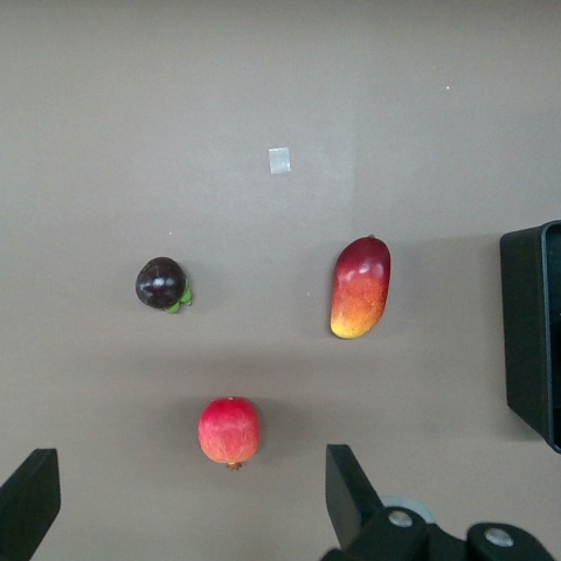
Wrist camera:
- true width of the elongated red fruit located at x=364, y=263: 0.061 metres.
- grip width for the uniformly red fruit located at x=228, y=421: 0.072 metres.
- the elongated red fruit located at x=364, y=263 depth (from camera): 0.510 metres.
- the elongated red fruit located at x=364, y=263 span: 0.115 metres.
- the uniformly red fruit located at x=228, y=421 range from camera: 0.530 metres.
